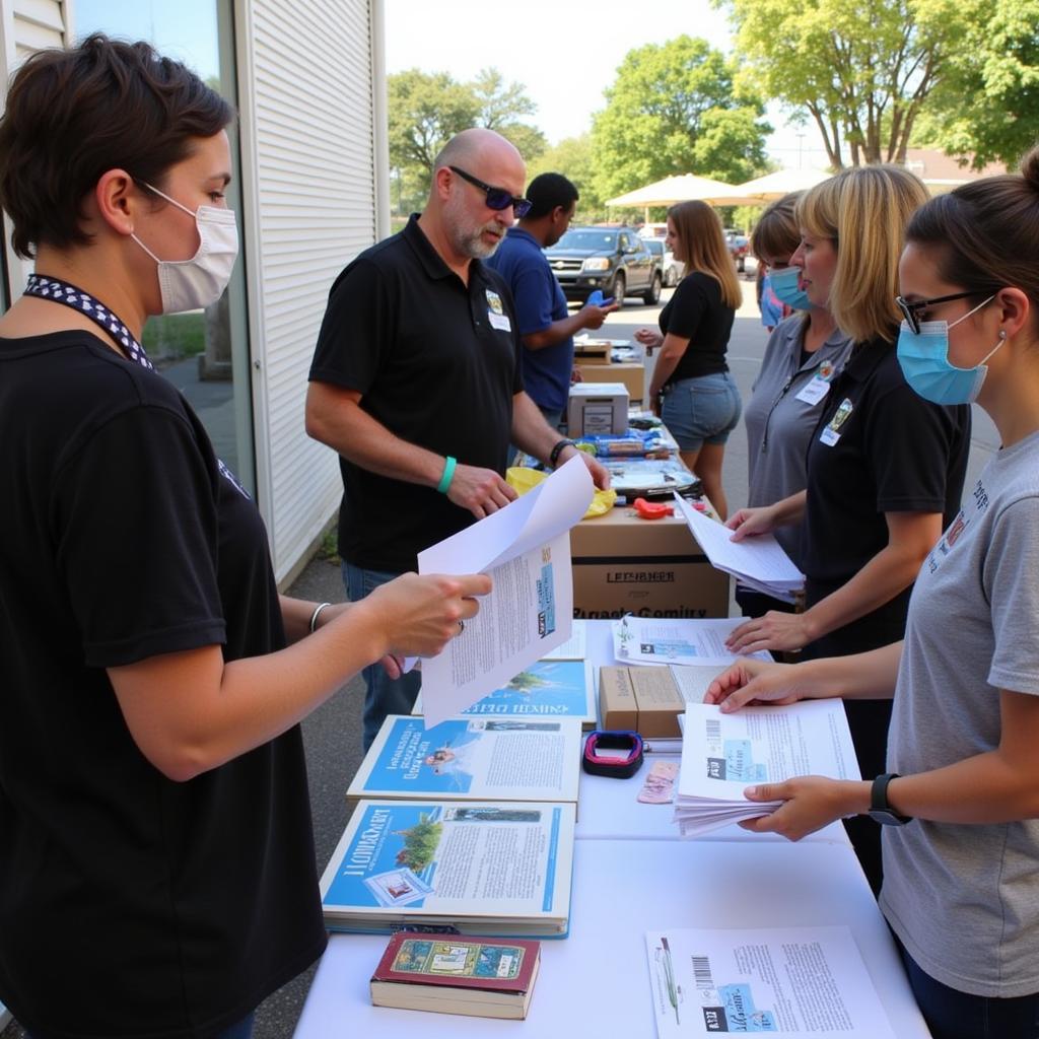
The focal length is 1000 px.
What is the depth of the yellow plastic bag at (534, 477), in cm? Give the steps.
Edges: (506, 477), (613, 507)
True size ≈ 38.7 cm
Apparent size = sqrt((613 - 506)^2 + (507 - 477)^2) = 111 px
Distance = focal length * true size / apparent size = 1000 * 38.7 / 111 = 348.6 cm
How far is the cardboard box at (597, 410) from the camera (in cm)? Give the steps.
Edges: (567, 411), (628, 411)
True size ≈ 31.0 cm
Apparent size = 628 - 567 = 61 px
Distance = focal length * true size / apparent size = 1000 * 31.0 / 61 = 508.2 cm
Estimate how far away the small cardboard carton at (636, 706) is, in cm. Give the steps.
Edges: (599, 703), (684, 703)
True size ≈ 17.1 cm
Apparent size = 684 - 599 = 85 px
Distance = focal length * true size / apparent size = 1000 * 17.1 / 85 = 201.2 cm
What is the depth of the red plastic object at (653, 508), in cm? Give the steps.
Edges: (633, 506), (673, 513)
True size ≈ 14.2 cm
Apparent size = sqrt((673 - 633)^2 + (513 - 506)^2) = 41 px
Distance = focal length * true size / apparent size = 1000 * 14.2 / 41 = 346.3 cm
